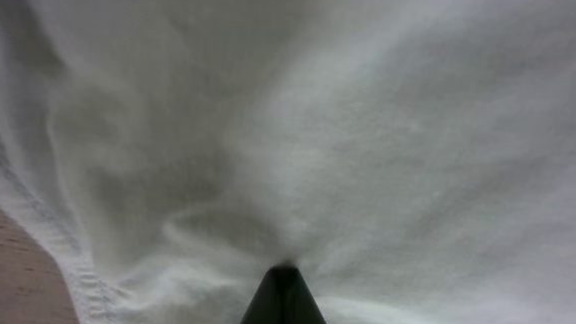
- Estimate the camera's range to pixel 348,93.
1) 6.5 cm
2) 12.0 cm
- 1) 6.5 cm
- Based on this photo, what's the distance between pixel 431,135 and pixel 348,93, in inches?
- 0.8 in
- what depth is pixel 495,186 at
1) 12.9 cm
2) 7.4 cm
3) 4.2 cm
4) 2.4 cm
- 2) 7.4 cm
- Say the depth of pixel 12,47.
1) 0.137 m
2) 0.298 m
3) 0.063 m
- 3) 0.063 m
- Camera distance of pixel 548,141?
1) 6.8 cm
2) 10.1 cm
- 1) 6.8 cm
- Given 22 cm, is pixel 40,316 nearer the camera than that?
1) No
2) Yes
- 2) Yes
